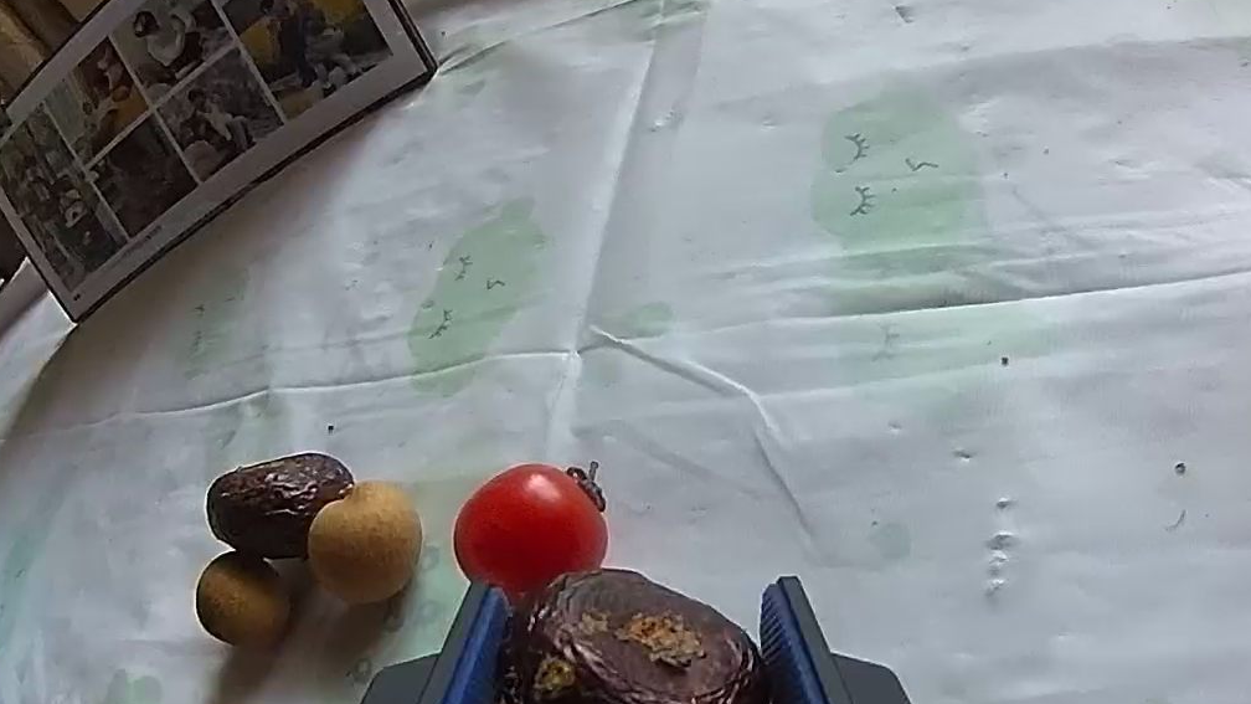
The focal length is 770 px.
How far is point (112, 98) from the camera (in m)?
0.326
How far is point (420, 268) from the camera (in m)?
0.244
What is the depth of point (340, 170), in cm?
31.9
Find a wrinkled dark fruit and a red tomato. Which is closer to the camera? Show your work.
Wrinkled dark fruit: at (631, 681), depth ≈ 10.2 cm
Red tomato: at (534, 524), depth ≈ 13.7 cm
Depths: 10.2 < 13.7
Closer to the camera: wrinkled dark fruit
